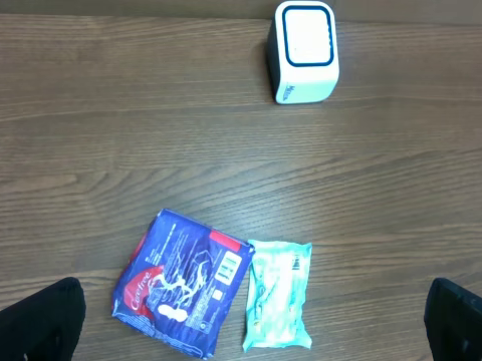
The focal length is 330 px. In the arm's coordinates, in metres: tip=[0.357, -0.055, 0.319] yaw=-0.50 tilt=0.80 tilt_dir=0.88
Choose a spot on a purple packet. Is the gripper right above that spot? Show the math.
Purple packet: at (182, 276)
Going straight down, the gripper lands at: (200, 293)
Error right in the picture ≈ -0.019 m
Error up in the picture ≈ 0.016 m
Picture right, in the arm's axes = (cos(yaw), sin(yaw)) = (cos(-0.50), sin(-0.50)) = (0.878, -0.479)
Picture up, in the arm's axes = (-sin(yaw), cos(yaw)) = (0.479, 0.878)
Move = error right × picture right + error up × picture up = -0.019 × (0.878, -0.479) + 0.016 × (0.479, 0.878) = (-0.009, 0.023) m
New position = tip + move = (0.357, -0.055) + (-0.009, 0.023) = (0.348, -0.032) m
Length of the move = √((-0.009)² + 0.023²) = 0.025 m
Lined up (within 0.02 m)? 0.025 ≥ 0.02, so no
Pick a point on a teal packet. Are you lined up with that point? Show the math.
Teal packet: at (280, 266)
Going straight down, the gripper lands at: (200, 293)
Error right in the picture ≈ 0.099 m
Error up in the picture ≈ 0.031 m
Picture right, in the arm's axes = (cos(yaw), sin(yaw)) = (cos(-0.50), sin(-0.50)) = (0.878, -0.479)
Picture up, in the arm's axes = (-sin(yaw), cos(yaw)) = (0.479, 0.878)
Move = error right × picture right + error up × picture up = 0.099 × (0.878, -0.479) + 0.031 × (0.479, 0.878) = (0.102, -0.020) m
New position = tip + move = (0.357, -0.055) + (0.102, -0.020) = (0.459, -0.075) m
Length of the move = √(0.102² + (-0.020)²) = 0.104 m
Lined up (within 0.02 m)? 0.104 ≥ 0.02, so no
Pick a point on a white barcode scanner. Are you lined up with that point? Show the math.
White barcode scanner: at (302, 38)
Going straight down, the gripper lands at: (200, 293)
Error right in the picture ≈ 0.121 m
Error up in the picture ≈ 0.333 m
Picture right, in the arm's axes = (cos(yaw), sin(yaw)) = (cos(-0.50), sin(-0.50)) = (0.878, -0.479)
Picture up, in the arm's axes = (-sin(yaw), cos(yaw)) = (0.479, 0.878)
Move = error right × picture right + error up × picture up = 0.121 × (0.878, -0.479) + 0.333 × (0.479, 0.878) = (0.266, 0.234) m
New position = tip + move = (0.357, -0.055) + (0.266, 0.234) = (0.623, 0.179) m
Length of the move = √(0.266² + 0.234²) = 0.354 m
Lined up (within 0.02 m)? 0.354 ≥ 0.02, so no
